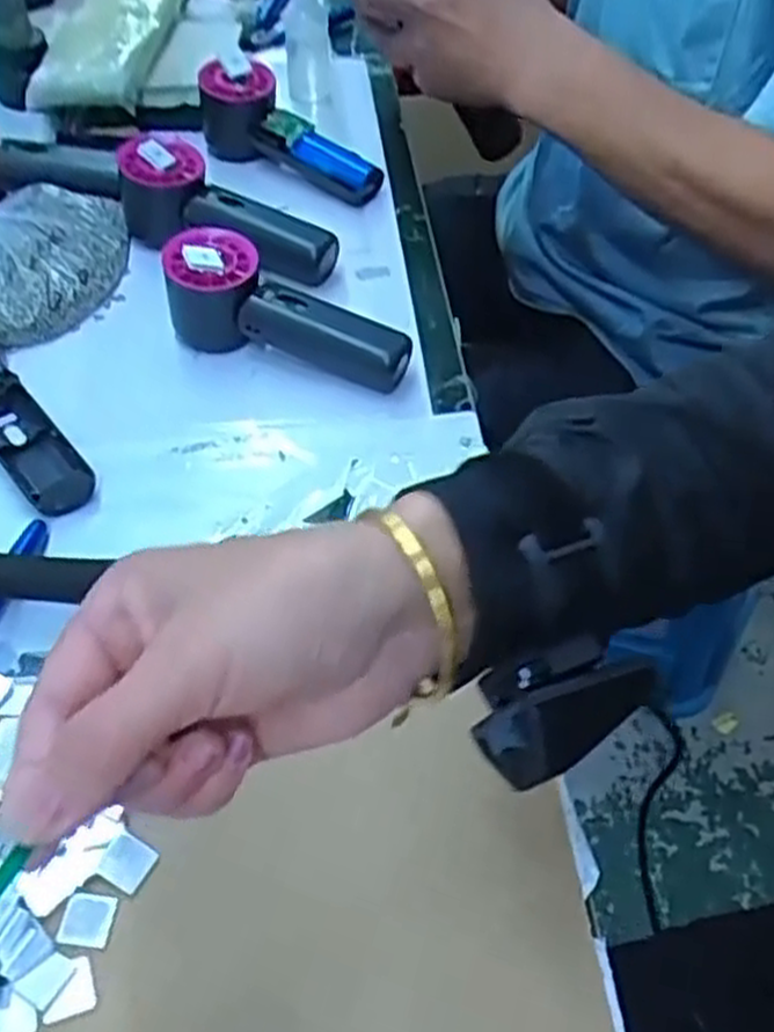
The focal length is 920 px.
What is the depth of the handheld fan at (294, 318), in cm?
56.4
